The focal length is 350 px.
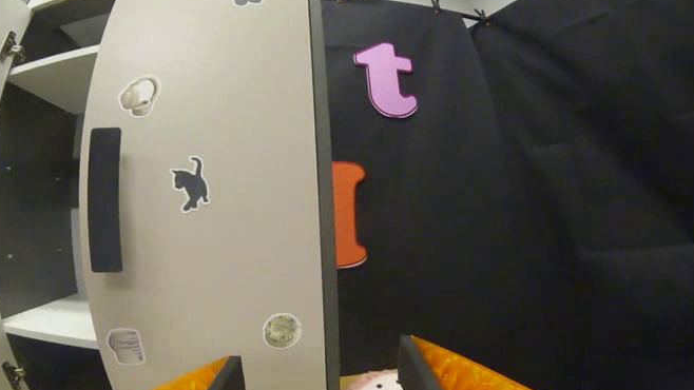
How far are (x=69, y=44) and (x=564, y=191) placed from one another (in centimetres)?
138.7

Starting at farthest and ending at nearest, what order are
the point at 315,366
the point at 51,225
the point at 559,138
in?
the point at 559,138
the point at 51,225
the point at 315,366

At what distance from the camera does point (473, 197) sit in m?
1.039

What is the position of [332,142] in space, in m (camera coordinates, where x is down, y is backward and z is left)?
(-0.171, -0.965, 0.039)

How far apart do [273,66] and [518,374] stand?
1.272 m

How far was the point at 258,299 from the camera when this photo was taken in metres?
0.347

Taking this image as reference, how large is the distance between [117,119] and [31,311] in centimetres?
49.7

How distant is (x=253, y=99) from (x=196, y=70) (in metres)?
0.079

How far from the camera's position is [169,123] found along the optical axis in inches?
12.51

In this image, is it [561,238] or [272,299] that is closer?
[272,299]

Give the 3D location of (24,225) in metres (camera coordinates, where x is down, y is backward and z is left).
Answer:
(0.055, -0.414, 0.597)

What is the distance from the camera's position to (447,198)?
1.020 metres

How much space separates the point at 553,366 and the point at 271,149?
3.772ft

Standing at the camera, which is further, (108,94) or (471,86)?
(471,86)

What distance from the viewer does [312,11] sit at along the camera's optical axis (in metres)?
0.403

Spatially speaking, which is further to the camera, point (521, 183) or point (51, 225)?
point (521, 183)

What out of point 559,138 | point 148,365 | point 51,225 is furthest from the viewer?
point 559,138

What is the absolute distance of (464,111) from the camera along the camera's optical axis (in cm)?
106.2

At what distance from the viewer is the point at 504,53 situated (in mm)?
1043

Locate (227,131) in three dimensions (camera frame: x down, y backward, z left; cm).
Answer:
(-8.0, -34.5, 12.8)

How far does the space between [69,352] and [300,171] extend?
712 mm

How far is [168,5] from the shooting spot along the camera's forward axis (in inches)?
12.63

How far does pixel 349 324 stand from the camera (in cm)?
96.1
